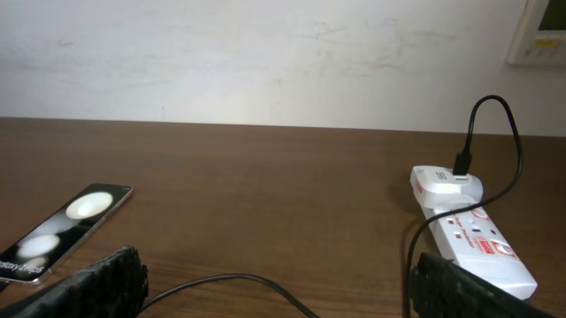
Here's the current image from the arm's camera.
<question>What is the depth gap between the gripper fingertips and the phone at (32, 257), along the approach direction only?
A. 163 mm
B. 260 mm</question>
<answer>A</answer>
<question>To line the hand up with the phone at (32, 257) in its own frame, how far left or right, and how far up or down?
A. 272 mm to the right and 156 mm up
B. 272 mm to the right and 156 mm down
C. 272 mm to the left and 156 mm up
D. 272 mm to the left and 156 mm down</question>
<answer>D</answer>
